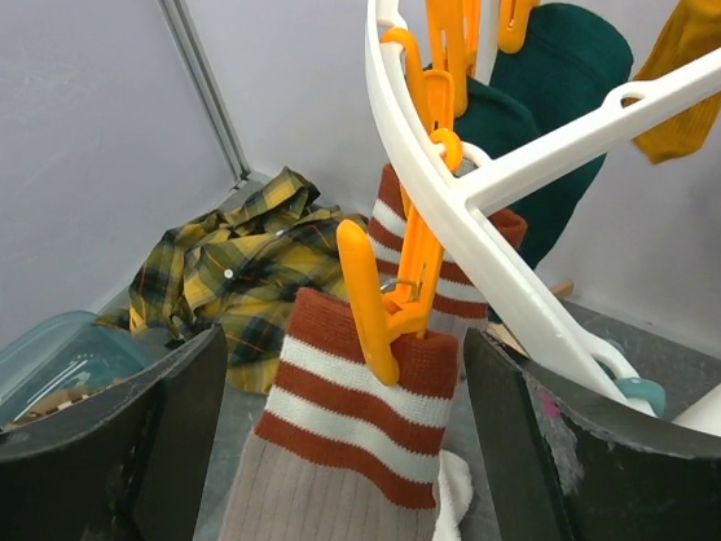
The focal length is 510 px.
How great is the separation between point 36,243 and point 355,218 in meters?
0.507

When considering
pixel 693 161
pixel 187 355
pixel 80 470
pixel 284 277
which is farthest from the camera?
pixel 284 277

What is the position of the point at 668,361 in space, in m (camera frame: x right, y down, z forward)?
(0.387, 0.115, 0.635)

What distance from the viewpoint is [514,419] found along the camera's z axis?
108mm

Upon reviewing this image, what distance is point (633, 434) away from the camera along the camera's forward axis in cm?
7.6

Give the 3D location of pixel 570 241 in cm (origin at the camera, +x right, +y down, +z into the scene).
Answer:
(27.9, -3.9, 67.6)

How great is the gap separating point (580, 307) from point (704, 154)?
0.267m

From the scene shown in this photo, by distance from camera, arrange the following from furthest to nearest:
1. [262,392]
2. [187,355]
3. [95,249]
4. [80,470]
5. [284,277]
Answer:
[95,249] → [284,277] → [262,392] → [187,355] → [80,470]

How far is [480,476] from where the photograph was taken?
576mm

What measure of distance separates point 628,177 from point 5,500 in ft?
2.051

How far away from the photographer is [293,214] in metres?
0.830

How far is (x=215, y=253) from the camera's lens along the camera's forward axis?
72.6 centimetres

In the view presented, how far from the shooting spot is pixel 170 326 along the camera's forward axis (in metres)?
0.706

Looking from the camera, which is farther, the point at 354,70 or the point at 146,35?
the point at 146,35

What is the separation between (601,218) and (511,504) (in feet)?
1.921

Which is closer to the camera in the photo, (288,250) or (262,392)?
(262,392)

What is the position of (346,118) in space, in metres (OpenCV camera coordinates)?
(-0.022, -0.234, 0.780)

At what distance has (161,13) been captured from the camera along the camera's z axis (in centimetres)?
81.1

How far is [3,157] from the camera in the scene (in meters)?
0.703

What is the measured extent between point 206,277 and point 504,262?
66.5cm

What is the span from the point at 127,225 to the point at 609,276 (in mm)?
791

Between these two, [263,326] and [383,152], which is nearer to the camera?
[263,326]

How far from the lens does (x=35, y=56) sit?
69.1 centimetres
